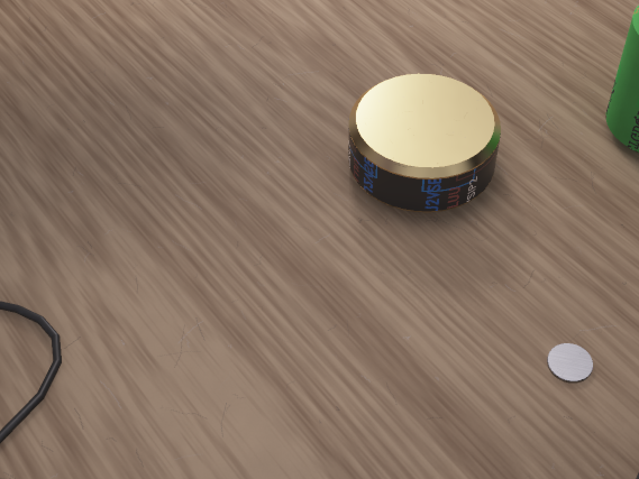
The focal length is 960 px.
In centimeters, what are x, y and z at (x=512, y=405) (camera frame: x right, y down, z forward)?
(9.1, 7.9, 44.9)

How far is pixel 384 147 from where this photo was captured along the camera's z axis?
51.4 centimetres

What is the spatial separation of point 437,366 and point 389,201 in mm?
105

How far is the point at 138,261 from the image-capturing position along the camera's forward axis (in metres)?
0.511

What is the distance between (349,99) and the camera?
0.593 m

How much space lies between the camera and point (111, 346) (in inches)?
18.74

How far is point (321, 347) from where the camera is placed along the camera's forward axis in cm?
47.3

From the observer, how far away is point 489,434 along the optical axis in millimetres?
439

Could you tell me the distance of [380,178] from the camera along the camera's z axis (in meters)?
0.517

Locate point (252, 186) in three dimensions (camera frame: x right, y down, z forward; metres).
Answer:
(-0.038, -0.030, 0.545)

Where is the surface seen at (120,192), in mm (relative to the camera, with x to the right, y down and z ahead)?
(-112, -27, 544)

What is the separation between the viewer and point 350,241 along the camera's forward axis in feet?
1.696

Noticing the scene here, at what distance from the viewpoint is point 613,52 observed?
0.619 m
